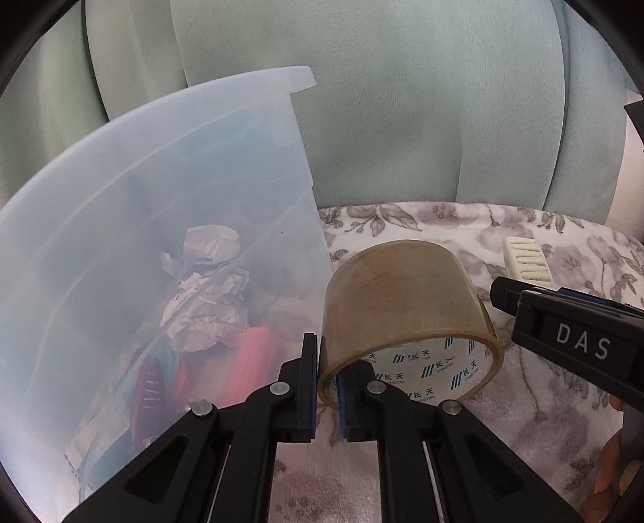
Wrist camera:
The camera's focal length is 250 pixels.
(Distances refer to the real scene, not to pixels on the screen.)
> how far is it the spot at pixel [322, 268] to the spot at pixel [378, 406]
Roughly 9.6 cm
> Tell me the distance from the viewpoint to the spot at pixel [322, 268].
Roughly 15.2 cm
> From the camera's point of view, how much farther is the spot at pixel [514, 187] than the spot at pixel [353, 478]?
Roughly 7.4 cm
> From this vantage point, how far off is the spot at pixel [265, 378]?
Roughly 15.6 cm
> How far from the camera would you say the spot at pixel [344, 487] is?
Roughly 9.9 cm
